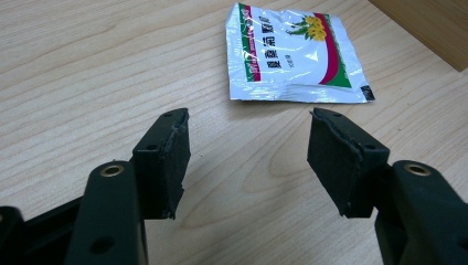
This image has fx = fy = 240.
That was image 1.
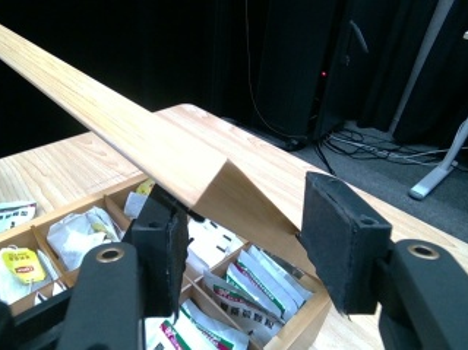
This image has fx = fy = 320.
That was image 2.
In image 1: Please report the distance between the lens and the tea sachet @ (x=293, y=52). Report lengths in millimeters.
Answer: 138 millimetres
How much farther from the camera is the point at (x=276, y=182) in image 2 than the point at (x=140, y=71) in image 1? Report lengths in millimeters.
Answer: 350 millimetres
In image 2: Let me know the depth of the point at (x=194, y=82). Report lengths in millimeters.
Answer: 1506 millimetres
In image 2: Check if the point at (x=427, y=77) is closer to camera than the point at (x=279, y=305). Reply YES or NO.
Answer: NO
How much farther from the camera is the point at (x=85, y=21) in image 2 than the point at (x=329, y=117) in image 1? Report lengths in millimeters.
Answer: 925 millimetres
